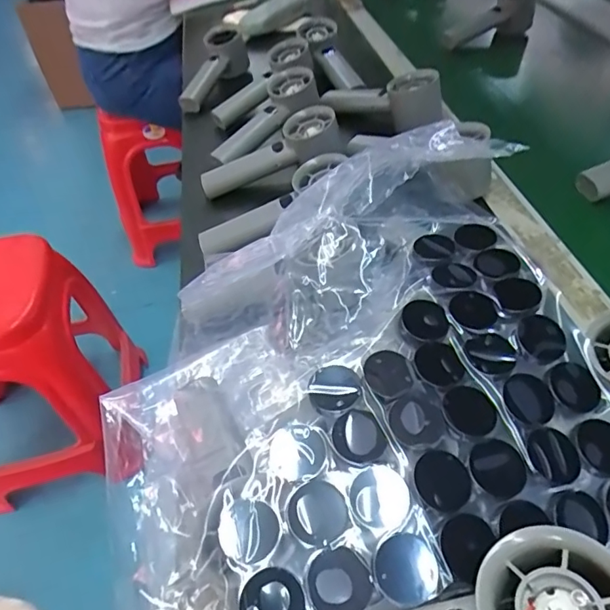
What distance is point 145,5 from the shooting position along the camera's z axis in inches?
41.50

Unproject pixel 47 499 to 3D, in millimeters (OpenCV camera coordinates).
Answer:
(-567, 428, 1066)

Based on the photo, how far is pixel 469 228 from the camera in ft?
1.177

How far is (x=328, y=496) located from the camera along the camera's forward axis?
0.239 m

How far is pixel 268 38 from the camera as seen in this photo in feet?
2.766

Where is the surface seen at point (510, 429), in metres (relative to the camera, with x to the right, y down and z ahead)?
(0.110, 0.067, 0.260)

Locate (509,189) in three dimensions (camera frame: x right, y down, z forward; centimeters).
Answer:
(20.5, -11.6, 48.5)

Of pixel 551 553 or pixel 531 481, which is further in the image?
pixel 531 481

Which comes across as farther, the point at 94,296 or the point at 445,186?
the point at 94,296

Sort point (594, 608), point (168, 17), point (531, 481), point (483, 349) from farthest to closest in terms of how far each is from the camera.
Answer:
point (168, 17) > point (483, 349) > point (531, 481) > point (594, 608)

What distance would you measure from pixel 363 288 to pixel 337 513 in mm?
160

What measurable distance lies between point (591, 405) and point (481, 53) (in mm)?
729

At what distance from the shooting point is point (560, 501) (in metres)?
0.242

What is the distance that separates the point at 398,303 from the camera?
1.040ft

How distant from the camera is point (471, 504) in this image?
236 mm

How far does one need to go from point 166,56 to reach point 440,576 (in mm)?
1234

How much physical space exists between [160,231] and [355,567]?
4.624 ft

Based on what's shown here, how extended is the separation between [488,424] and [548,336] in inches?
2.81

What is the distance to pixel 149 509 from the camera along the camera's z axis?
319 millimetres

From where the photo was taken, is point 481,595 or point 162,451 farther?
point 162,451

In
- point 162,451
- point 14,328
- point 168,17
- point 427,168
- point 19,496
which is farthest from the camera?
point 168,17

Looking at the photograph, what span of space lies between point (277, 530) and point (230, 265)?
0.777 ft

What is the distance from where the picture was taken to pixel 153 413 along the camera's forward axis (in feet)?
1.162
